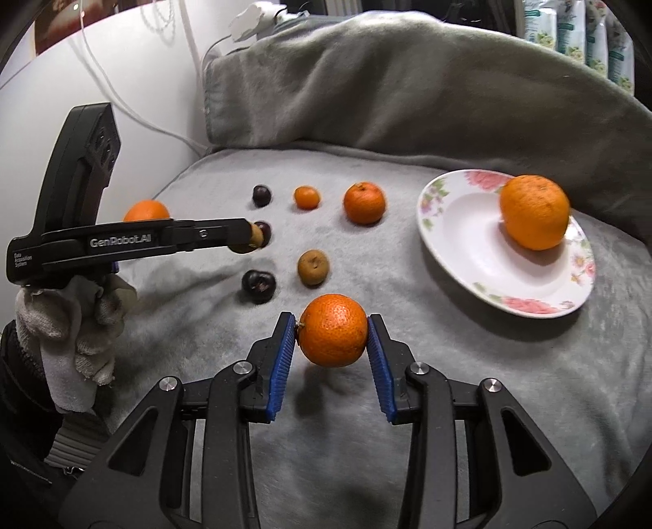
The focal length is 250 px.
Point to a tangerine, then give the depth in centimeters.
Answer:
[332, 330], 10.9 centimeters

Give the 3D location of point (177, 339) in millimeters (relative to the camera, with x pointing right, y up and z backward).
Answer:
(-125, -68, -173)

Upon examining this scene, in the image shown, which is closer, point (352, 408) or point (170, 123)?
point (352, 408)

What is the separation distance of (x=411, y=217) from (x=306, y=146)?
230mm

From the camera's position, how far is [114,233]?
0.086 metres

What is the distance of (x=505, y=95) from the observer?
0.184m

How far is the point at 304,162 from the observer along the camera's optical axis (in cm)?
34.4

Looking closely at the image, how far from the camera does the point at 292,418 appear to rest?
0.411 feet

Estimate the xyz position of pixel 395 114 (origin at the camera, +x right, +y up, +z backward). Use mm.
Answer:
(86, 182, -277)

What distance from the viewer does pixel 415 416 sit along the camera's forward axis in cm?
6.4

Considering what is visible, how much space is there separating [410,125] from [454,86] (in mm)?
83

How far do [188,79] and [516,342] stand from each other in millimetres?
622

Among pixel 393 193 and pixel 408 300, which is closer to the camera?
pixel 408 300

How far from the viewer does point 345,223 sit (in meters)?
0.243

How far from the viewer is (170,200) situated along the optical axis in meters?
0.351

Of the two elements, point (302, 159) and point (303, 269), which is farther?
point (302, 159)

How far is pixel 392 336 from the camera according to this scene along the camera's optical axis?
0.155 m

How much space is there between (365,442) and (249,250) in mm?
154
